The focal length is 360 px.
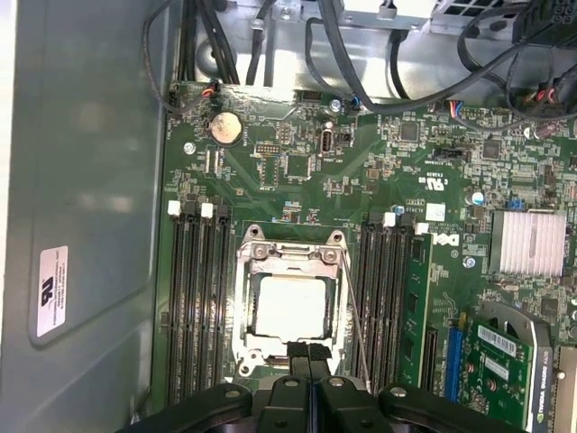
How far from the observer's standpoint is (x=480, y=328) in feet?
0.721

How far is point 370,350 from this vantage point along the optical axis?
9.68 inches

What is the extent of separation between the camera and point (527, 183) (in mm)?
249

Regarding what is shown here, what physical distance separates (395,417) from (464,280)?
17.1 centimetres

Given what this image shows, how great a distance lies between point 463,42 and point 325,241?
0.526 ft

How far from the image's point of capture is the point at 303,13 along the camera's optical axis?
0.828ft

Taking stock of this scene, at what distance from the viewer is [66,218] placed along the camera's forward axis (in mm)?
135

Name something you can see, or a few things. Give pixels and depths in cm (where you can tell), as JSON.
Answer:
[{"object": "cpu", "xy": [291, 307], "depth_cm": 23.6}, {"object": "thin wire lever", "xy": [358, 327]}, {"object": "heatsink", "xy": [531, 242], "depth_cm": 23.8}]

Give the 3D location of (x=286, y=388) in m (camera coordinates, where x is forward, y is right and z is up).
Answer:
(0.110, -0.001, -0.052)

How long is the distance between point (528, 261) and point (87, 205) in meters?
0.265

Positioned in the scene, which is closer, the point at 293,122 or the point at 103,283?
the point at 103,283

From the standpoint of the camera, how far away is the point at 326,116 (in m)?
0.242

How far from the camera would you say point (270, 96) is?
0.240 m

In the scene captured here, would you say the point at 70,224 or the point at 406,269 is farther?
the point at 406,269

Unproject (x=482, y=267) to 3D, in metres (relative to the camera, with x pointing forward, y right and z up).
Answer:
(0.249, 0.137, -0.033)

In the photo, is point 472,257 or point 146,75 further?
point 472,257

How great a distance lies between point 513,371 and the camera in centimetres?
18.7

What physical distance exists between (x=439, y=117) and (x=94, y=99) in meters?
0.211
